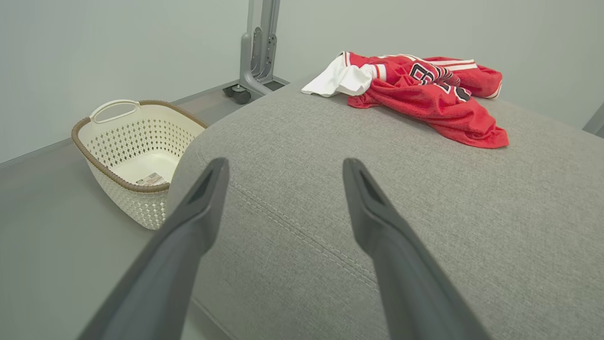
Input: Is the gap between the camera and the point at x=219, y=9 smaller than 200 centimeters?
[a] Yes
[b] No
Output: a
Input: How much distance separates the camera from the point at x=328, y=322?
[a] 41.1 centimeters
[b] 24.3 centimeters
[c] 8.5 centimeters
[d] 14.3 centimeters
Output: b
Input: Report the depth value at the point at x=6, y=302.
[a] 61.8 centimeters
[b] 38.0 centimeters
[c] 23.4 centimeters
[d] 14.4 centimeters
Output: b
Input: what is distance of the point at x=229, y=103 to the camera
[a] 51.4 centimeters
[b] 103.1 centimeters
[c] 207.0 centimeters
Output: b
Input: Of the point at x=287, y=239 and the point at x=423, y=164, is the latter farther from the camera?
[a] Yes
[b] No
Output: a
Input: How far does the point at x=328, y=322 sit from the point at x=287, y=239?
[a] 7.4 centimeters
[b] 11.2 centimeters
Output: a
